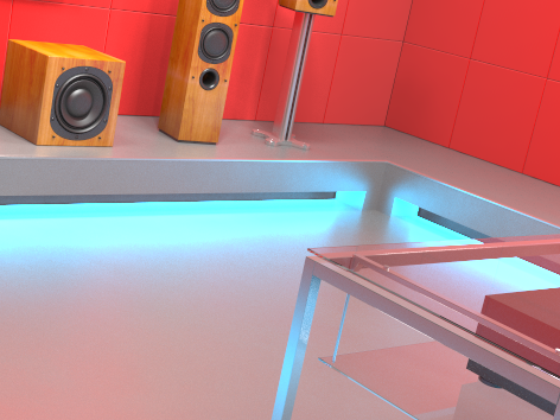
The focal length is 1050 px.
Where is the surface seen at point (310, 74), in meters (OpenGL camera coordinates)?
(0.16, 0.74, -5.77)

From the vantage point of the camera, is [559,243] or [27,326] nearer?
[559,243]

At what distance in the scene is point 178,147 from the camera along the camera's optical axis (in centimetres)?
458

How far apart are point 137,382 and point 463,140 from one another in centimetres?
348

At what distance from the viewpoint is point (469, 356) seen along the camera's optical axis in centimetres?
157

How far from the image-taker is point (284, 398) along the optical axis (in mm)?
1874

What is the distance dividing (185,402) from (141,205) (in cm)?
188

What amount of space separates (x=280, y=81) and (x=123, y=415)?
10.9 ft

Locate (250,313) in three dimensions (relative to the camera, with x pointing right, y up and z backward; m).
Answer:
(-0.10, -0.34, -3.47)

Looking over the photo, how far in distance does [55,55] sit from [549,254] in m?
2.50

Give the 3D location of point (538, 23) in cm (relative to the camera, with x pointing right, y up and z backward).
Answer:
(131, 95, -549)

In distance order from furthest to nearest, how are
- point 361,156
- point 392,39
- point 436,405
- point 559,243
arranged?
point 392,39
point 361,156
point 559,243
point 436,405

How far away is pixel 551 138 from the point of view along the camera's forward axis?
17.9 ft

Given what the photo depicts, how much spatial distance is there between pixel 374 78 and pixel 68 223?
2606mm

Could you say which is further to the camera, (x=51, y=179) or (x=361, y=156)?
(x=361, y=156)

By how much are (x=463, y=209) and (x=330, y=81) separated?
4.49 ft

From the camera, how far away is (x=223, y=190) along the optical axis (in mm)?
4575

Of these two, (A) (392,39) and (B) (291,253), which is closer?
(B) (291,253)

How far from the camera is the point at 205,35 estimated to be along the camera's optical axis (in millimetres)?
4597

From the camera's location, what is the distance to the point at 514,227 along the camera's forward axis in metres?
4.66

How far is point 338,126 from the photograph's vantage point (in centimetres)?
597

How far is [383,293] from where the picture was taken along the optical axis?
171cm

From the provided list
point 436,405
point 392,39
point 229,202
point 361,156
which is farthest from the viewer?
point 392,39
